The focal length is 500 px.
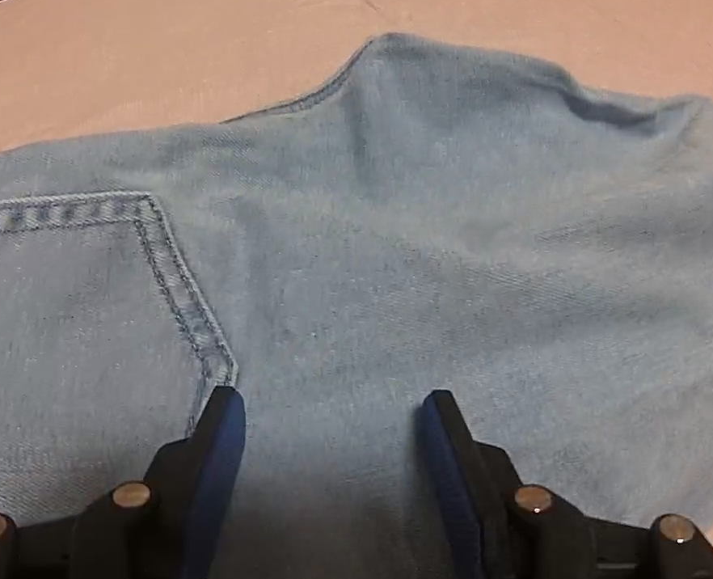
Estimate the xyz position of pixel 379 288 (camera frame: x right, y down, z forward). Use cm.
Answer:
(0.6, 0.0, 13.9)

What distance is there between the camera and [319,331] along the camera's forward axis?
131mm

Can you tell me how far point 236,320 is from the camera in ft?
0.429

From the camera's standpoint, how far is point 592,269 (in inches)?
5.80

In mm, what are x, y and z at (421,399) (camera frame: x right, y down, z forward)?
(16, 28, 124)

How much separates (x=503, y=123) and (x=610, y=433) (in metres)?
0.117

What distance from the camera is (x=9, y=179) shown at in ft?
0.477

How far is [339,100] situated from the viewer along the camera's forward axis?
0.173m

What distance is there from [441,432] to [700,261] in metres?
0.130

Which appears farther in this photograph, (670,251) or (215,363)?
(670,251)

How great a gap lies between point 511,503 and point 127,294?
0.112m

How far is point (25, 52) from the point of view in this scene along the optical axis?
241 mm

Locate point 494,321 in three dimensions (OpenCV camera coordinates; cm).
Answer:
(3.9, 0.9, 13.6)

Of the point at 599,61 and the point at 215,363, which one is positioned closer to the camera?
the point at 215,363

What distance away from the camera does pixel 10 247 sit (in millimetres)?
134

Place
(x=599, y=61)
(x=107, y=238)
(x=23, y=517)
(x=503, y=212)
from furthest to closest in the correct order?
(x=599, y=61)
(x=503, y=212)
(x=107, y=238)
(x=23, y=517)

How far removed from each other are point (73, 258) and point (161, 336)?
4.1cm

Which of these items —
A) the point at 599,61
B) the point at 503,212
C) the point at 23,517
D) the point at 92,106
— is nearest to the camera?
the point at 23,517

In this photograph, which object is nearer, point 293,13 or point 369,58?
point 369,58

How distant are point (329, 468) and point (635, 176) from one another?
0.514 feet

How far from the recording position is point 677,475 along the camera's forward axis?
4.49 inches

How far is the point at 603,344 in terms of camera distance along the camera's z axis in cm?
13.6
